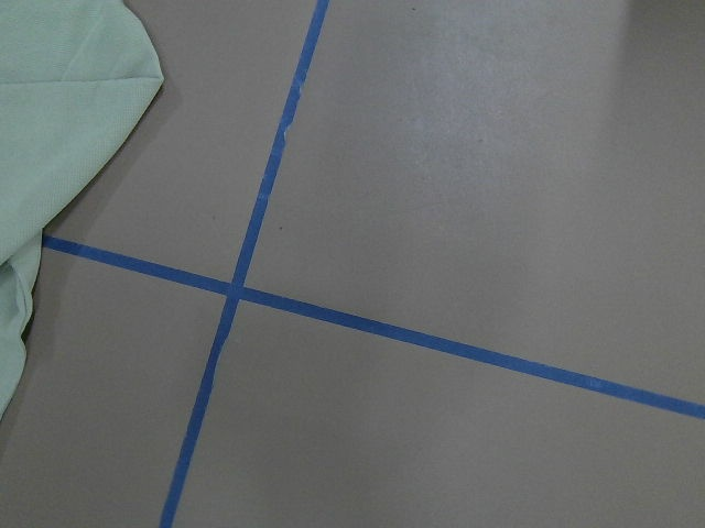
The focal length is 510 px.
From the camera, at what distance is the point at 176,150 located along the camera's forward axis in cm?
41.5

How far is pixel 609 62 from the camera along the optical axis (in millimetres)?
415

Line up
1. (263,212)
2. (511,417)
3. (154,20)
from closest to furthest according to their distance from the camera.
1. (511,417)
2. (263,212)
3. (154,20)

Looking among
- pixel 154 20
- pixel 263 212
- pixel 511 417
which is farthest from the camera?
pixel 154 20

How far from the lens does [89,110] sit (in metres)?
0.421

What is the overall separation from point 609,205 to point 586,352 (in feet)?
0.383

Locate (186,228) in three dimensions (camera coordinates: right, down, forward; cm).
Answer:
(-13.3, -2.7, 40.6)

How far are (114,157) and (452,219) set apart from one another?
0.279 meters

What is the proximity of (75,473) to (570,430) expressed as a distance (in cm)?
37.2

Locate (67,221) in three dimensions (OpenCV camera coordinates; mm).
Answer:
(-231, -33, 410)

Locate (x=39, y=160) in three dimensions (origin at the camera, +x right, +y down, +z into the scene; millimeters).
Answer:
(-258, -84, 416)

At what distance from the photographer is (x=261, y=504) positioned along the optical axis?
376 millimetres

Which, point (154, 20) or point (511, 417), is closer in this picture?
point (511, 417)

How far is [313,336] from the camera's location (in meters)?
0.391

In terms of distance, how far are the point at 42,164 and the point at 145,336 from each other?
6.59 inches

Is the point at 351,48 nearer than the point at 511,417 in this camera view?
No

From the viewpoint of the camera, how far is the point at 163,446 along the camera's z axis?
1.258 ft

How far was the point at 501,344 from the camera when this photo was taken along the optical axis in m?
0.387

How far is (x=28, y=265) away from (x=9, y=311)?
0.038 meters

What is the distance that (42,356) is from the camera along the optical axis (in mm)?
395

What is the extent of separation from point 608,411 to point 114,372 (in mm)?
375

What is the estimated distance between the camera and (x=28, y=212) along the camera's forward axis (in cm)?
40.8
